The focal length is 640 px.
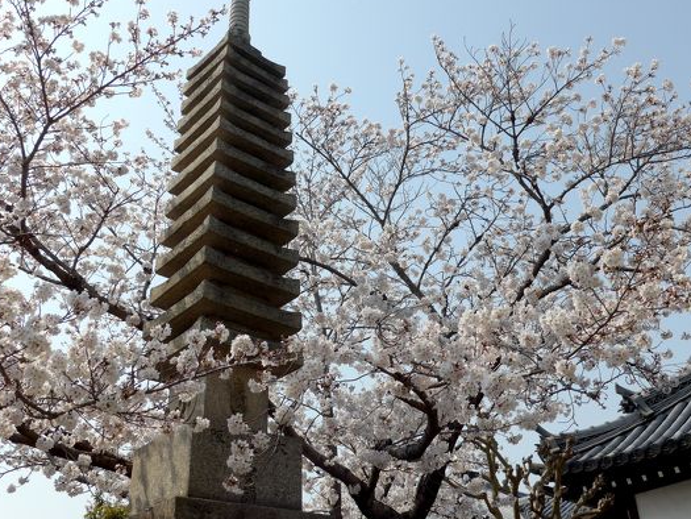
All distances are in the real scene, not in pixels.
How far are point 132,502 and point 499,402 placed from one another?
10.5 ft

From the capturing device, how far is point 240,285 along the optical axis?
522 centimetres

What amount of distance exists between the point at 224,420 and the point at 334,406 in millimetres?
3594

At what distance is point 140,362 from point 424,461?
3.58m

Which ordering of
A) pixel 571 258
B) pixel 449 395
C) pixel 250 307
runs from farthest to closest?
pixel 571 258
pixel 449 395
pixel 250 307

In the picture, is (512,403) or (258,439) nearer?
(258,439)

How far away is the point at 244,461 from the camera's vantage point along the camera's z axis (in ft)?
14.2

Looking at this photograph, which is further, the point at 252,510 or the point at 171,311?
the point at 171,311

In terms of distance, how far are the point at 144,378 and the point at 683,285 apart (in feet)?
17.6

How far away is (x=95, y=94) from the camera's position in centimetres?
630

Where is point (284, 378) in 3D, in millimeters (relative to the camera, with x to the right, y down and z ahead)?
(-554, 1093, 5941)

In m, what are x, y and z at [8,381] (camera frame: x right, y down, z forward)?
(-2.30, 0.83, 4.49)

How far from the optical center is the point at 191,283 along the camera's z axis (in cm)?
520

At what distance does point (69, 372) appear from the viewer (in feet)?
16.1

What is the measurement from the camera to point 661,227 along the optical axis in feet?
21.8

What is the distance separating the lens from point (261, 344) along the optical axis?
4.89 meters

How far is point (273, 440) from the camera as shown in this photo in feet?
15.5

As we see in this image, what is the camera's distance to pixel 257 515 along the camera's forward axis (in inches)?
168

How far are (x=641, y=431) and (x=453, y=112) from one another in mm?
5977

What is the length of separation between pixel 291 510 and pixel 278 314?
4.94 feet

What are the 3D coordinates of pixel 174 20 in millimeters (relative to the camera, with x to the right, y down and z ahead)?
(-1733, -2423, 6477)

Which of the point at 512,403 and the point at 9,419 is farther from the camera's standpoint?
the point at 512,403

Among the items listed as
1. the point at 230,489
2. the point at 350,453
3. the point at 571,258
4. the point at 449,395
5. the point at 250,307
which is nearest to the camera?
the point at 230,489
